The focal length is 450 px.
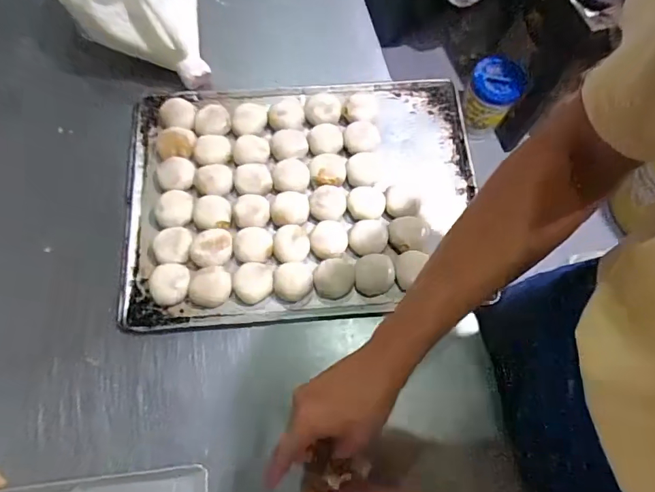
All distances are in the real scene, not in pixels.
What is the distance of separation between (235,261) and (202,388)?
0.16m

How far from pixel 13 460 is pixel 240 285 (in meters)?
0.32

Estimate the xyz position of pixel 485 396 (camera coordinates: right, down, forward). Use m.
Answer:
(0.189, 0.180, 0.535)

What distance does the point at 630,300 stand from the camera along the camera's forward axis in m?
0.32

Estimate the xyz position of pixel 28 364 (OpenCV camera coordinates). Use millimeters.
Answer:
(-359, 142, 535)

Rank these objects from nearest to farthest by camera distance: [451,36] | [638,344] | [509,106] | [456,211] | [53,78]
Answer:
[638,344], [456,211], [53,78], [509,106], [451,36]

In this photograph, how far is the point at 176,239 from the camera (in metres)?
0.57

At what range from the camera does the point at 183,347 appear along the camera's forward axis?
0.54 m

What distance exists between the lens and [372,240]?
581mm

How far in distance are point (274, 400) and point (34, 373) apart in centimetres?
28.9

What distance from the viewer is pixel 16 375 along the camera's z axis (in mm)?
531

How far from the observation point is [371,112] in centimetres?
64.3

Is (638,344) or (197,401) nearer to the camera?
(638,344)

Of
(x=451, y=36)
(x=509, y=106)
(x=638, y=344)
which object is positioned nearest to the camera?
(x=638, y=344)

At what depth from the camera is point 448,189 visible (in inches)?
24.22

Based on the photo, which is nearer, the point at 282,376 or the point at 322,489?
the point at 322,489

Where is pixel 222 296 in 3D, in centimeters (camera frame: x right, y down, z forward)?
(-13.1, 6.2, 55.5)

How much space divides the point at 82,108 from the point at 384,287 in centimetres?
53.5

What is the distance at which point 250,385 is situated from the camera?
0.54 m

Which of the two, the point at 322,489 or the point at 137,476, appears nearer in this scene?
the point at 322,489

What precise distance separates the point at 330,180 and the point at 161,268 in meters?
0.24

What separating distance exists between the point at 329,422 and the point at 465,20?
5.706ft

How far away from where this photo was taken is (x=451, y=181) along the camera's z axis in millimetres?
619
